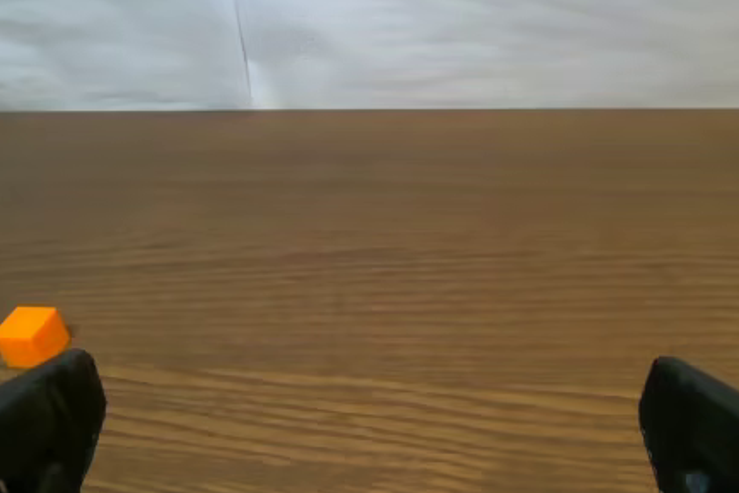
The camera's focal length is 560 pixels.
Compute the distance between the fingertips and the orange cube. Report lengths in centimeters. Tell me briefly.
It's 30.3 centimetres.
